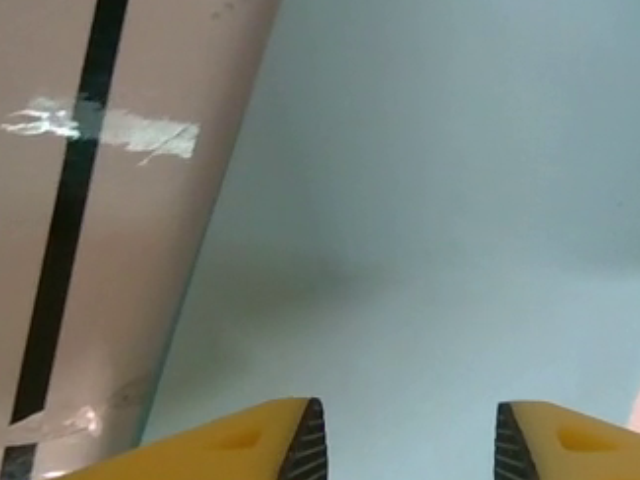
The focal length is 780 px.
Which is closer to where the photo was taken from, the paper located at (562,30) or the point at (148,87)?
point at (148,87)
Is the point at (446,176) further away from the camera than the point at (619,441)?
Yes
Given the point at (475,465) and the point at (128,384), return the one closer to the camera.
point at (128,384)
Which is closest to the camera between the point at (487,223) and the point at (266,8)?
point at (266,8)
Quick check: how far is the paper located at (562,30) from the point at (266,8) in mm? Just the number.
56
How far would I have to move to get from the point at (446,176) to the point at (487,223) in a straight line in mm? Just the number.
13
